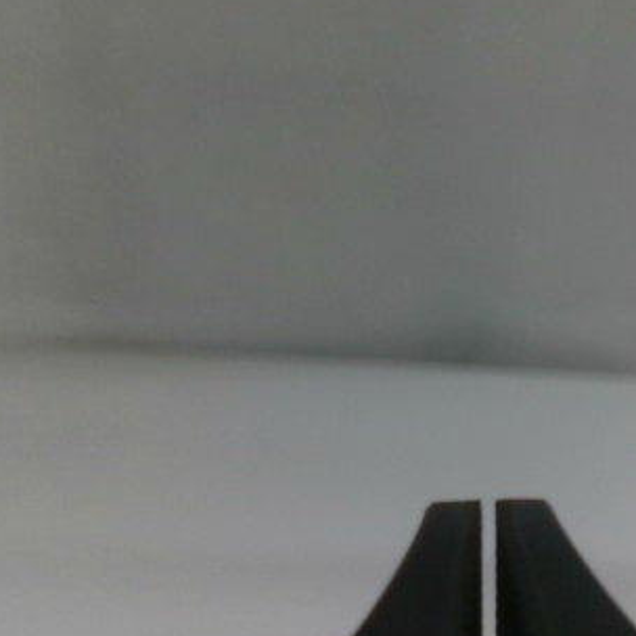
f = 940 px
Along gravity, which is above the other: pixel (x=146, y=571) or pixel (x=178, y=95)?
Pixel (x=178, y=95).
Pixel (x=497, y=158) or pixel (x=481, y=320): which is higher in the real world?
Pixel (x=497, y=158).
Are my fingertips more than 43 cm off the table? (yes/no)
No.
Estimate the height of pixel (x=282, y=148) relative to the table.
13.9 cm.
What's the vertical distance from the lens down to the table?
28.5 cm.
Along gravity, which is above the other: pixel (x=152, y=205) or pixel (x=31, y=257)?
Pixel (x=152, y=205).
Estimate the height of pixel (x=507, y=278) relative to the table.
6.1 cm.
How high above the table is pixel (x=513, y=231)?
9.4 cm.
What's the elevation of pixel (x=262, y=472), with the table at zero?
0.0 cm.
